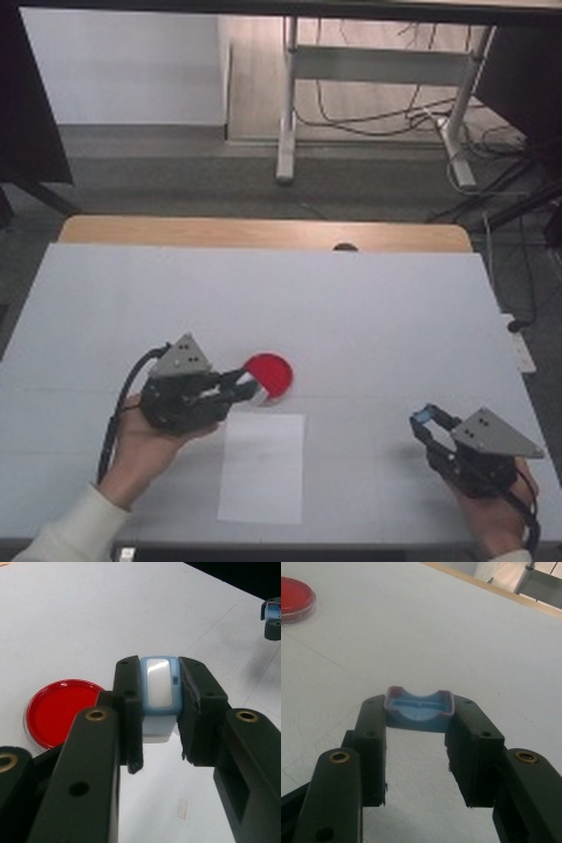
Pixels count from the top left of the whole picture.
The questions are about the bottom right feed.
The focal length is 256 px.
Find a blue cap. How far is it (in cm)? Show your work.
Pixel: (418, 710)
Opposite edges: (384, 706), (454, 713)
Apparent size = √((454 - 384)² + (713 - 706)²) = 70 px
Actual size ≈ 2.3 cm
Distance from the camera = focal length · actual size / apparent size = 256 · 2.3 / 70 = 8.4 cm
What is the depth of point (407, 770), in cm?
15.7
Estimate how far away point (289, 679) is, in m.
0.194
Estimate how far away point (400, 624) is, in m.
0.276
